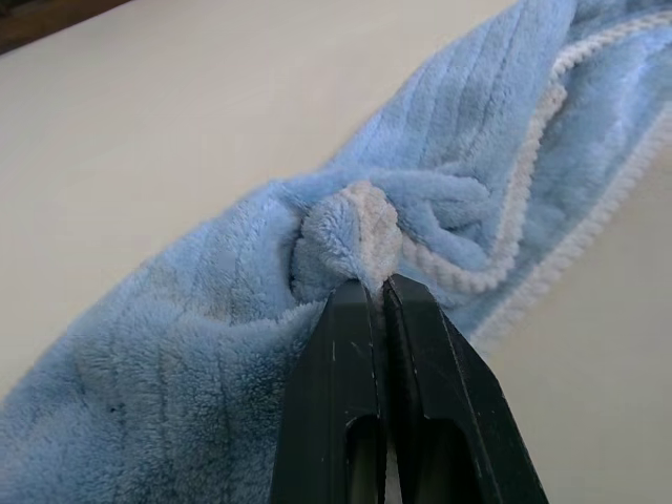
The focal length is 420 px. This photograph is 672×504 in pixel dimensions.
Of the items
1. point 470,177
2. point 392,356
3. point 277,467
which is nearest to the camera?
point 277,467

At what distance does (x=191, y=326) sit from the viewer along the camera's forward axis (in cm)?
9.2

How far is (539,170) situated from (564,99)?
2.9cm

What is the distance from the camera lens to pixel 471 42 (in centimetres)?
14.2

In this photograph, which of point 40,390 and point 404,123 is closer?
point 40,390

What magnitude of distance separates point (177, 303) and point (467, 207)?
81 mm

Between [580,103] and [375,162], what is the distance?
6.9 centimetres

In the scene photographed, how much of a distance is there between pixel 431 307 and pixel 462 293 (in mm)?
37

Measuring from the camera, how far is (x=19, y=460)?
0.270 ft

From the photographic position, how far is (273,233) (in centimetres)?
10.6

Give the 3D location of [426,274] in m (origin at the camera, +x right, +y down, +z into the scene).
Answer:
(0.024, 0.006, 0.111)

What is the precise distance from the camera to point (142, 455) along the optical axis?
8.0 centimetres

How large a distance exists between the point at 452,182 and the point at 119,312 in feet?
0.30

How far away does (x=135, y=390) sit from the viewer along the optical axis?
0.276ft

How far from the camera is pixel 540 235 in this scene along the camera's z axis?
0.12 m

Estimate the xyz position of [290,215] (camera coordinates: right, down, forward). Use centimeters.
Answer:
(-1.2, -1.0, 10.8)

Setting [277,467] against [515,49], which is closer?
[277,467]

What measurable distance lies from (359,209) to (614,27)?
0.426 feet

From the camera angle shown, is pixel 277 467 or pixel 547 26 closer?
pixel 277 467

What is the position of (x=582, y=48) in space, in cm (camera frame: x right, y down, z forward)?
(8.5, -7.1, 14.1)

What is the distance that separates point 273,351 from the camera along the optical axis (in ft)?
0.29

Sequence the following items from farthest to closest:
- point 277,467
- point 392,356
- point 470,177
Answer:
point 470,177
point 392,356
point 277,467

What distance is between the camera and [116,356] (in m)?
0.09
